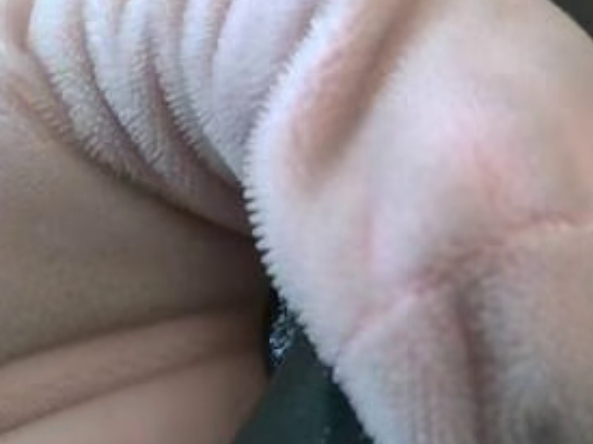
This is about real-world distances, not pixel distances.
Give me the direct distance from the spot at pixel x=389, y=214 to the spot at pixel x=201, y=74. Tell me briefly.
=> roughly 0.030m
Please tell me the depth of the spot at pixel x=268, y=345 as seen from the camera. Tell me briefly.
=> 0.104m, roughly.
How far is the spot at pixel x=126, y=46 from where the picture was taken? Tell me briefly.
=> About 0.088m.
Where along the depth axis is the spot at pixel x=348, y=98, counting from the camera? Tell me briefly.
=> Depth: 0.067m.
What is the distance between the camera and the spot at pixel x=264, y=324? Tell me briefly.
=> 0.105m from the camera.
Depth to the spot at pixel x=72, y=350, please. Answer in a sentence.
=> I'd say 0.098m.
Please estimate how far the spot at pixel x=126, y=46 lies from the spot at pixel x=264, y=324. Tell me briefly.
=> About 0.036m.
